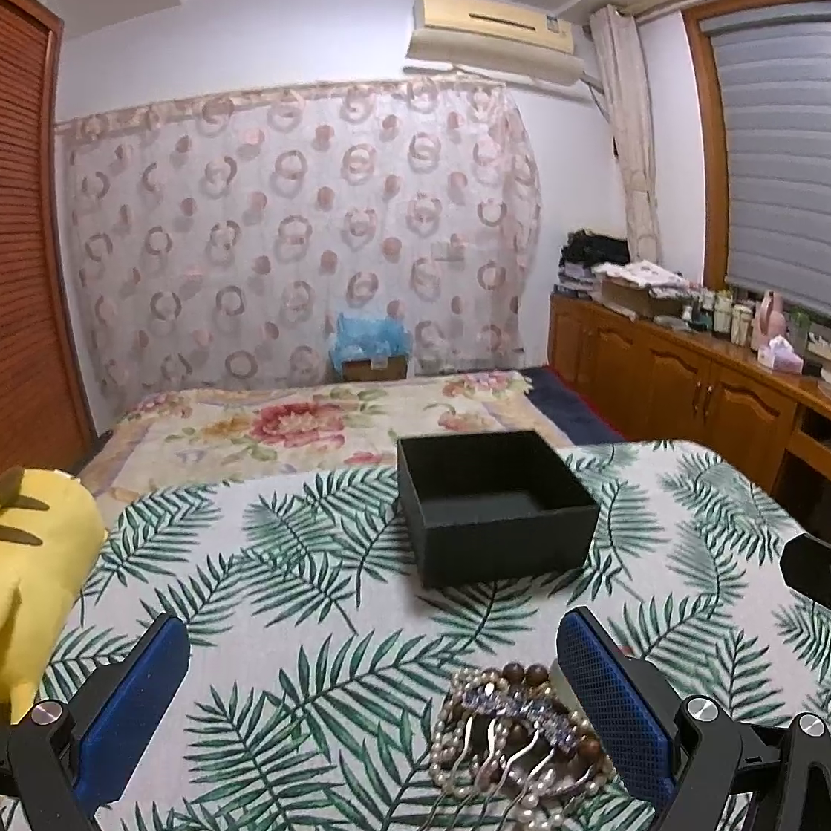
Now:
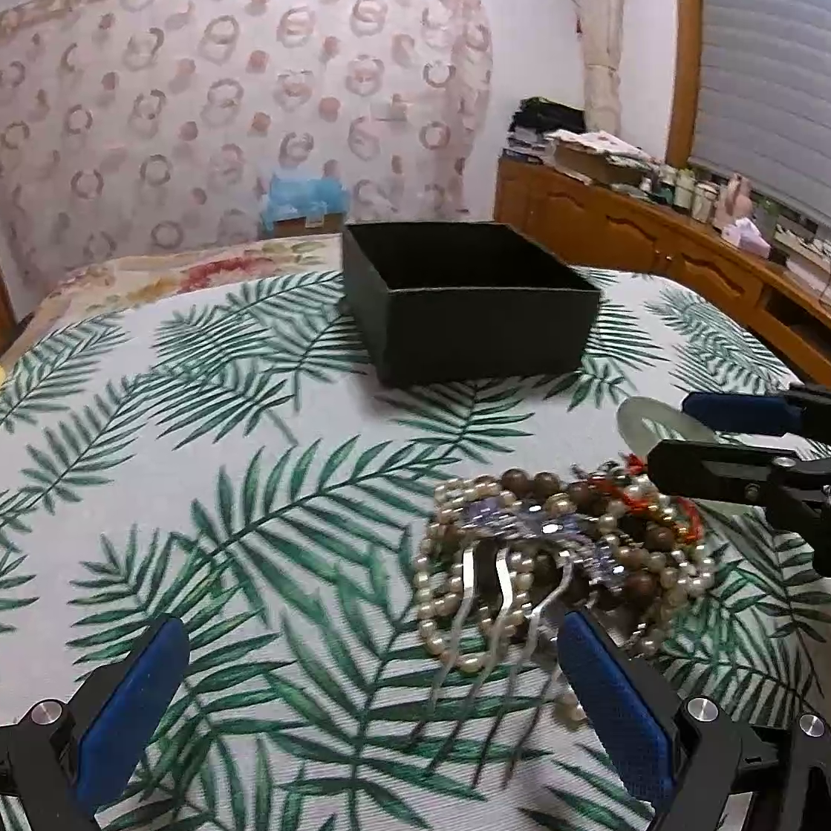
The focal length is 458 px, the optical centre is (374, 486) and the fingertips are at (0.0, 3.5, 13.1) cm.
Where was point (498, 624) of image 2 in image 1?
[482, 769]
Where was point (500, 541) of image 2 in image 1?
[490, 716]
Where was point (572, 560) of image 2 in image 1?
[538, 729]
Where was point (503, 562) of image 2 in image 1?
[491, 729]
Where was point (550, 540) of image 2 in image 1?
[524, 716]
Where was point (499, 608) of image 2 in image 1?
[485, 758]
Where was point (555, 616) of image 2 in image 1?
[524, 764]
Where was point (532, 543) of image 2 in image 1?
[510, 719]
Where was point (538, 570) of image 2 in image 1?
[511, 736]
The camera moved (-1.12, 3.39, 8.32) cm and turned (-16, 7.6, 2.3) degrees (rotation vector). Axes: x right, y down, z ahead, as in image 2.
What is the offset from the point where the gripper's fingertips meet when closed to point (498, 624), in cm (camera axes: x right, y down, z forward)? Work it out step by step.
In image 1: (482, 769)
Lens distortion: too large to triangulate
Depth ≈ 13.9 cm
Right of the camera ≈ 4.0 cm
Down from the camera ≈ 4.5 cm
From the fingertips = (right, down, depth) - fingertips = (4.0, 4.5, 13.9) - (0.0, 3.5, 13.1) = (4.0, 1.0, 0.8) cm
Between the fingers? maybe
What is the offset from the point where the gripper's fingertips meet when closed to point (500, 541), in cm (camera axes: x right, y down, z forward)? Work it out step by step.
In image 1: (490, 716)
Lens distortion: too large to triangulate
Depth ≈ 14.7 cm
Right of the camera ≈ 4.2 cm
Down from the camera ≈ 1.8 cm
From the fingertips = (right, down, depth) - fingertips = (4.2, 1.8, 14.7) - (0.0, 3.5, 13.1) = (4.2, -1.7, 1.6) cm
Between the fingers? no
